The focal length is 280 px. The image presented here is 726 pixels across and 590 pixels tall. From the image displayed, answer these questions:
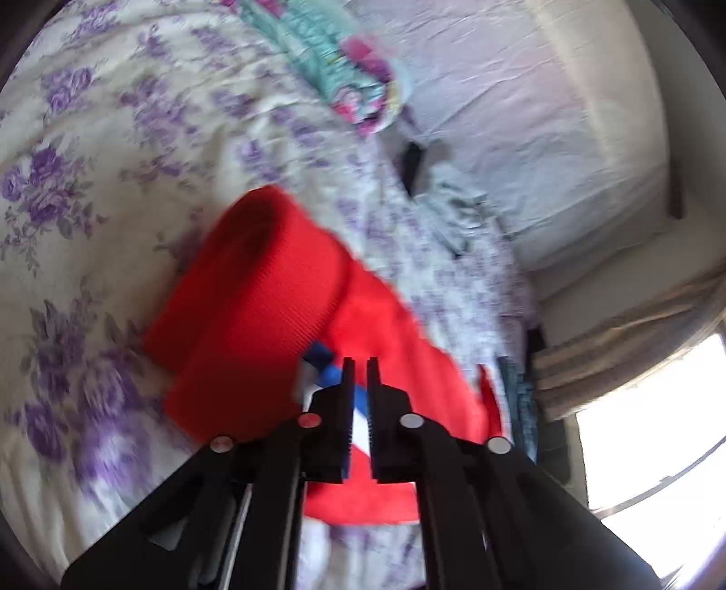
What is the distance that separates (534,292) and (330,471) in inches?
48.43

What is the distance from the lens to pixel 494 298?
90.9 centimetres

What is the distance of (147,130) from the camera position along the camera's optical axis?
101 millimetres

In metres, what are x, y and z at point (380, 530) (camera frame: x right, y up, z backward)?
(0.014, -0.164, -0.147)

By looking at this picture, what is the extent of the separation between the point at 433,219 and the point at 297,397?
530mm

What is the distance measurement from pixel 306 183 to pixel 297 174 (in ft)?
0.04

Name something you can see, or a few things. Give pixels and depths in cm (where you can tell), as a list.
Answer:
- window [649,430]
- pants [272,317]: 8.3 cm

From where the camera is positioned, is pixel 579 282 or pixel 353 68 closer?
pixel 353 68

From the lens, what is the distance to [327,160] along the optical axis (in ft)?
0.85

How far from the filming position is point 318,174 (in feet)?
0.76

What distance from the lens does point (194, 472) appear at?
0.05 meters

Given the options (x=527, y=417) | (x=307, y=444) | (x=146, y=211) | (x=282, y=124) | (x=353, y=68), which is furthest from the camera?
(x=527, y=417)

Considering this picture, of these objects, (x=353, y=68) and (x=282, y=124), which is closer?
(x=282, y=124)

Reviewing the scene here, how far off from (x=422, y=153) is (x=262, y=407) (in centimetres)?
66.6

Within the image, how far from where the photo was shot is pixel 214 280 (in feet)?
0.29

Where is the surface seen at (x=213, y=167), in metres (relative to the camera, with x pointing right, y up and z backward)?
(-0.088, 0.079, -0.138)

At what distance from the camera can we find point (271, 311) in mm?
82

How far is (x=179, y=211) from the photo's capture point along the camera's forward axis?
0.367ft
